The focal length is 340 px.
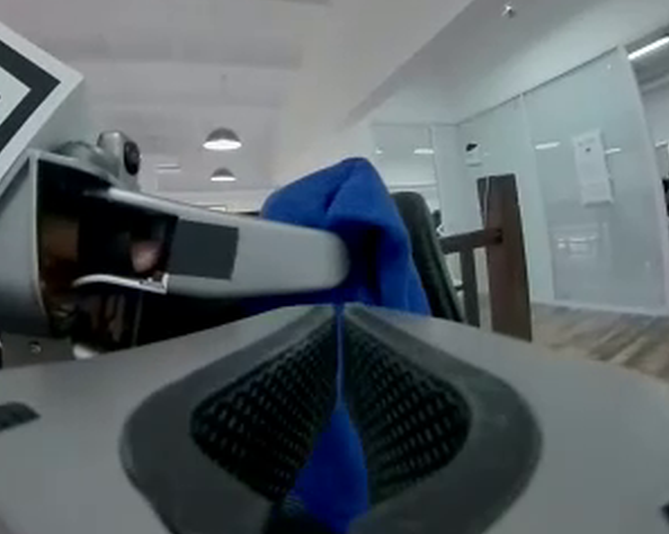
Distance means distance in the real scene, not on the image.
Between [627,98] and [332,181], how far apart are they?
3.354m

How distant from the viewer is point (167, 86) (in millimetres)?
4095

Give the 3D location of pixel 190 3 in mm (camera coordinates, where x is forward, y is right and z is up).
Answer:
(2643, -1577, 2609)

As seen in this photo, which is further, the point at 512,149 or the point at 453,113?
the point at 453,113

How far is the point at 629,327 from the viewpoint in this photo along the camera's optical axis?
7.591ft

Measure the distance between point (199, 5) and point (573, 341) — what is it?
4646 millimetres

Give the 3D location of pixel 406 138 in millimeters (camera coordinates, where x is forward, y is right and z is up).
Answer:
(4002, 922, 1570)

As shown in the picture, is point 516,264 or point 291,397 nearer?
point 291,397

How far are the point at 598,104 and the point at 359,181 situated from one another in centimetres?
344.6

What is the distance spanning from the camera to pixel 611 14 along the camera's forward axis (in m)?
1.816

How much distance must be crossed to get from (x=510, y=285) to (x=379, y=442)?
5.585 feet

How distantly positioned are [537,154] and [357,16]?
7.638 ft

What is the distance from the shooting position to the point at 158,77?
12.588 feet

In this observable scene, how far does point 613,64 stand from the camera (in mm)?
2047

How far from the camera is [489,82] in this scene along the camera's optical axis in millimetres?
3319

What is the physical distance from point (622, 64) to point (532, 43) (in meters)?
0.991

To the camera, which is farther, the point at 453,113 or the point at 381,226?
the point at 453,113

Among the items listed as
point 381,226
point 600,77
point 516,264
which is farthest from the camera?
point 600,77

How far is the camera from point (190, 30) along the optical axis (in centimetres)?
306.4

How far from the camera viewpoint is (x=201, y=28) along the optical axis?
305.8 cm

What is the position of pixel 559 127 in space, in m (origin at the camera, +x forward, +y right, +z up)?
(2.763, 2.235, 1.214)

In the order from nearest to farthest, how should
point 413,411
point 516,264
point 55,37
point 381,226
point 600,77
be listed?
point 413,411 < point 381,226 < point 516,264 < point 600,77 < point 55,37

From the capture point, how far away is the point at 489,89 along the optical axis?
334.8 centimetres
